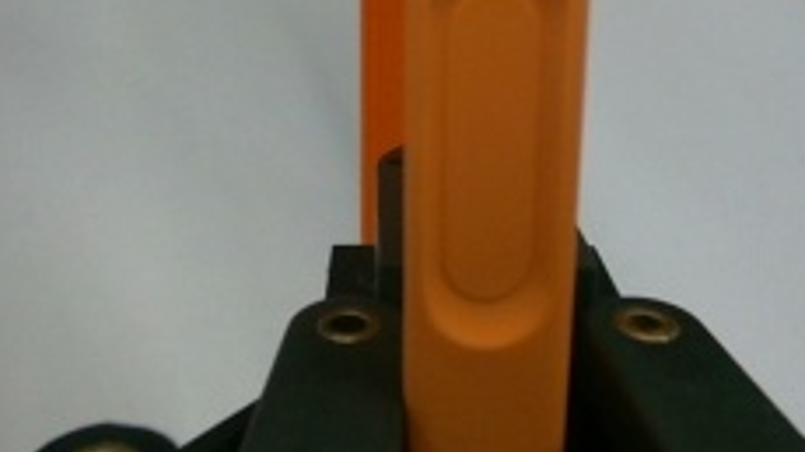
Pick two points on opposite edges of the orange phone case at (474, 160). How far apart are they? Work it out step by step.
True size: about 1.3 cm
Opposite edges: (408, 160), (576, 161)
Size in pixels = sqrt((576 - 408)^2 + (161 - 160)^2) = 168 px
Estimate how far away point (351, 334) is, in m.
0.08
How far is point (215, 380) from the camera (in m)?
0.18
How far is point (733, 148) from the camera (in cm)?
30.7
